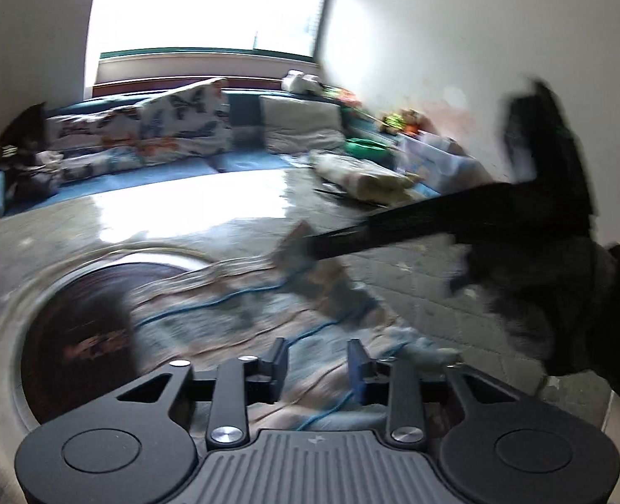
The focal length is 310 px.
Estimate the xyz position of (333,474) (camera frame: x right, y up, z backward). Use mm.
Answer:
(4, -43, -49)

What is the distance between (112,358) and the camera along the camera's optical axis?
214mm

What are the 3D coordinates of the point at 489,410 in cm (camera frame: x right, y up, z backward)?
(4.5, -3.9, -6.1)

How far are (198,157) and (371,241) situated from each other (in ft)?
5.674

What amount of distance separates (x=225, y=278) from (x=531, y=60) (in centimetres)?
198.0

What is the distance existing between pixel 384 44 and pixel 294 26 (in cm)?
101.0

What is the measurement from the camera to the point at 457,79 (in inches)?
64.83

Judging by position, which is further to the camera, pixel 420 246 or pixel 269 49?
pixel 269 49

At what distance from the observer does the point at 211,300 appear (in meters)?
0.248

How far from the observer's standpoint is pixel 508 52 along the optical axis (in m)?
1.292

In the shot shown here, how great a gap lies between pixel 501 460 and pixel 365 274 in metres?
0.328

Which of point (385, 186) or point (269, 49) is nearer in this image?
point (385, 186)

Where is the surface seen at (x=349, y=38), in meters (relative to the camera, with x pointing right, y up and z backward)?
(0.338, 1.951, -2.330)

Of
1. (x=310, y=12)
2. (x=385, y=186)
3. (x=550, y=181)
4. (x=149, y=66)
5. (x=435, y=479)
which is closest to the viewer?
(x=435, y=479)

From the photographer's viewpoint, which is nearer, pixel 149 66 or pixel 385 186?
pixel 385 186

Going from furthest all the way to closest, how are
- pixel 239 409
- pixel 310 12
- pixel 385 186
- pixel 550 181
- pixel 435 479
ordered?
pixel 310 12 → pixel 385 186 → pixel 550 181 → pixel 239 409 → pixel 435 479

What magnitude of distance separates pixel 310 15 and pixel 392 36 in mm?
1053

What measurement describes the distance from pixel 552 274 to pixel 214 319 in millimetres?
241

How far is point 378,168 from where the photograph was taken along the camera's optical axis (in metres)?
0.635

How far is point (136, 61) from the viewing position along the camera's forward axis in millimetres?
1858

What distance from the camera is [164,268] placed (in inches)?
12.62

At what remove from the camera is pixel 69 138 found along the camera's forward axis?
126.3 centimetres

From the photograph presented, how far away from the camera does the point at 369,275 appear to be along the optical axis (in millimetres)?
371
